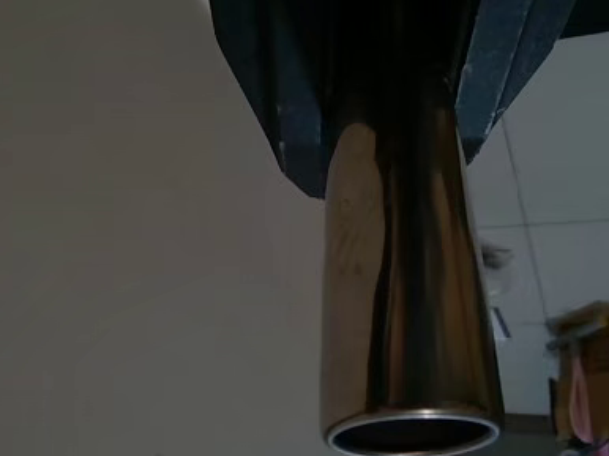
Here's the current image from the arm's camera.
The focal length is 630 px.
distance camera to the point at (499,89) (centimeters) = 7.5
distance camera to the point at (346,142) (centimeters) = 7.2
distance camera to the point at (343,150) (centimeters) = 7.2
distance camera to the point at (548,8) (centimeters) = 6.8
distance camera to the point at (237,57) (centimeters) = 7.1
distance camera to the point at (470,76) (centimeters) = 7.4
